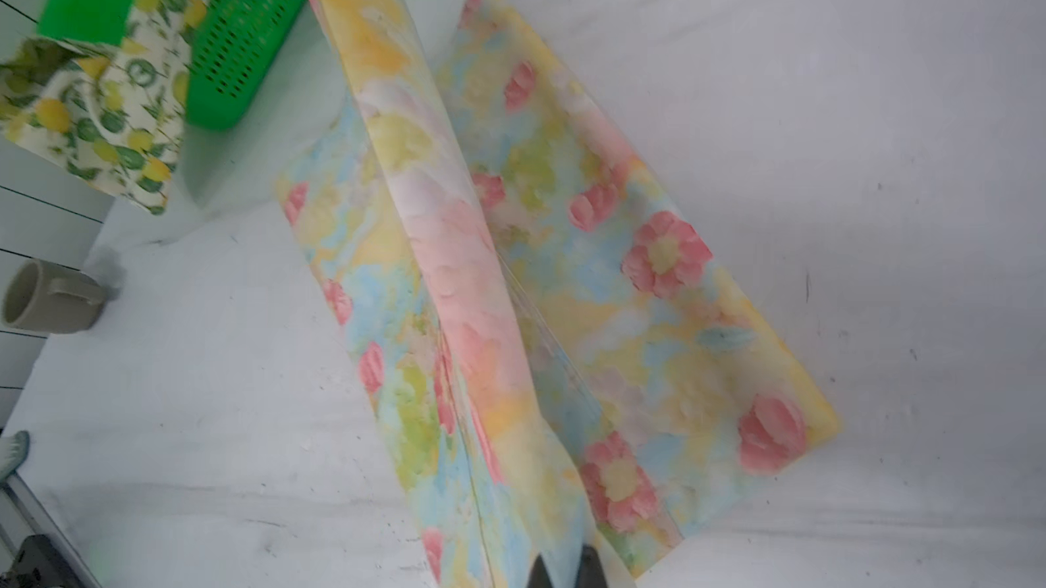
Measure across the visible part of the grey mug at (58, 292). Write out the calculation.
True size ≈ 6.5 cm
Endpoints: (46, 334), (66, 267)
Size in the image = √((66 − 46)² + (334 − 267)²) = 70 px
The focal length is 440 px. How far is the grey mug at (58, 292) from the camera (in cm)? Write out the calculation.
Depth = focal length × true size / size in the image = 440 × 6.5 / 70 = 40.9 cm
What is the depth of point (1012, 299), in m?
0.20
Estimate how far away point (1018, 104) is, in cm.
21.1
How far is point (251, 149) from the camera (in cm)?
43.1
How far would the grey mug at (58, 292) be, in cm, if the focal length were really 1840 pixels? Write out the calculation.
Depth = focal length × true size / size in the image = 1840 × 6.5 / 70 = 170.9 cm
